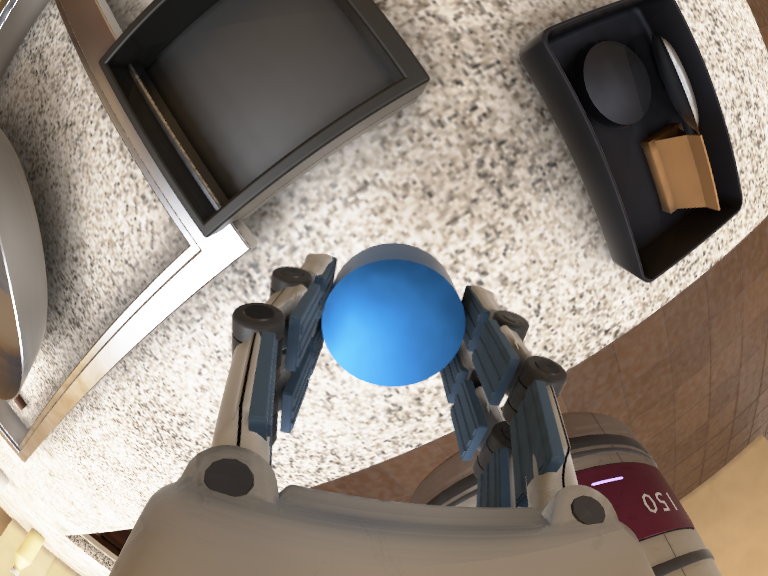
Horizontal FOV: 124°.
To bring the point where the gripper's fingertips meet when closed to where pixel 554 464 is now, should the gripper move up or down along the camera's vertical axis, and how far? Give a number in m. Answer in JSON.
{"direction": "down", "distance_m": 0.017}

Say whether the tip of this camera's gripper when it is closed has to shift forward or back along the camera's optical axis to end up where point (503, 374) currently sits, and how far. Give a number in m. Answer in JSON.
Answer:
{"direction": "back", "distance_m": 0.044}

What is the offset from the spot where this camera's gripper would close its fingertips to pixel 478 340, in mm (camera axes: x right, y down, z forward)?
(32, -1, -18)

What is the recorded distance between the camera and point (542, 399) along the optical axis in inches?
3.29

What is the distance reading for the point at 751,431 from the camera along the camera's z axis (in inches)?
64.85

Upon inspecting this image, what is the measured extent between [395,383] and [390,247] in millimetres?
61

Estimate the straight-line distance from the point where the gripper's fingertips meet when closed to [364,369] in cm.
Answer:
2.0

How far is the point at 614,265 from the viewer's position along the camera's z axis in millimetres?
243

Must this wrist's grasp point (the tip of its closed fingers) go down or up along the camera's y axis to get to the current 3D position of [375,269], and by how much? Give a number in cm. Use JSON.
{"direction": "up", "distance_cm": 2.8}

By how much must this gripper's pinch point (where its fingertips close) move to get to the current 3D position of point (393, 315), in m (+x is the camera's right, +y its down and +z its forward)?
(0.001, -0.010, -0.003)

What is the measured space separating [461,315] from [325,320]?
0.184 feet

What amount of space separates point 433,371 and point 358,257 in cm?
6.0

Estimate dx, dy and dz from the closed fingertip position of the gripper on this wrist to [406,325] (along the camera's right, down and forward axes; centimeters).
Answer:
(0.6, -0.5, -0.2)

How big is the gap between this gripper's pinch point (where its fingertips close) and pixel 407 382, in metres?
0.03

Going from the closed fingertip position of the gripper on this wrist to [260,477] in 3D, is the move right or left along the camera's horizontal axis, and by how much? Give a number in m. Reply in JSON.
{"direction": "left", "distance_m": 0.022}

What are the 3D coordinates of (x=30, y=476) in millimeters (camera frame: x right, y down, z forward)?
(-804, 429, 433)

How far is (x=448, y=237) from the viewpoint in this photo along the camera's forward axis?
23.9 centimetres

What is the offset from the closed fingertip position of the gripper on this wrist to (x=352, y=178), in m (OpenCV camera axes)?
(-0.024, -0.093, 0.077)

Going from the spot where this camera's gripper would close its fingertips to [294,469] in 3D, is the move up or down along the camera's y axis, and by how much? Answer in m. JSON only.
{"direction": "down", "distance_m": 0.168}

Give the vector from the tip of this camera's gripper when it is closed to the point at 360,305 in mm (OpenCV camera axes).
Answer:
(-13, -14, -5)
